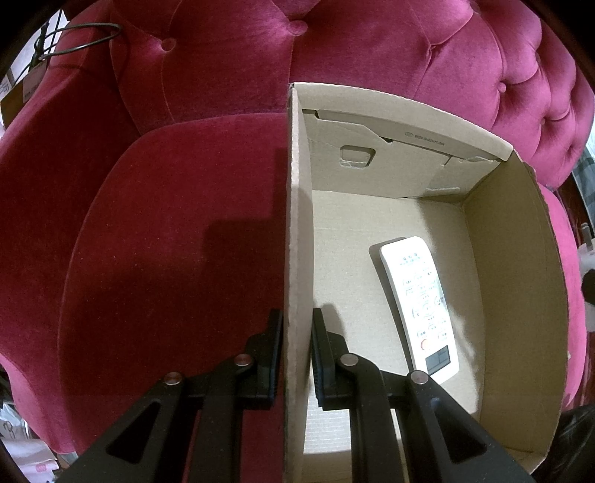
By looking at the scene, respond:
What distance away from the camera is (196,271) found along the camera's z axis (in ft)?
0.614

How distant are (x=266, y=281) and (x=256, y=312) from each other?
27 millimetres

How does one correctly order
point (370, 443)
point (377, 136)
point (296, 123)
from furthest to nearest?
point (377, 136), point (296, 123), point (370, 443)

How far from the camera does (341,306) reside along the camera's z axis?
0.180 metres

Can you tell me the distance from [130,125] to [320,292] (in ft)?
1.305

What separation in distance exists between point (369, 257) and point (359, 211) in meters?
0.048

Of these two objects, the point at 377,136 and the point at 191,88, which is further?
the point at 191,88

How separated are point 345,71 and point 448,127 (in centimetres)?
18.3

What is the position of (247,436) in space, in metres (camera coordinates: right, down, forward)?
(-0.034, 0.139, 0.135)

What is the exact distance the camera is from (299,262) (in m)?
0.081

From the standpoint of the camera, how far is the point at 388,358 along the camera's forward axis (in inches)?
6.42

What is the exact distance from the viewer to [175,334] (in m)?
0.165

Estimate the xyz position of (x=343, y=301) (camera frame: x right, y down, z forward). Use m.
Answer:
(0.042, 0.037, 0.181)

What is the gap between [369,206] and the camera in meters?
0.213

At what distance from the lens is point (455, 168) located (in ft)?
0.545

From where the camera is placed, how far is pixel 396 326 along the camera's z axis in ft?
0.565

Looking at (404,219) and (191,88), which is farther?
(191,88)
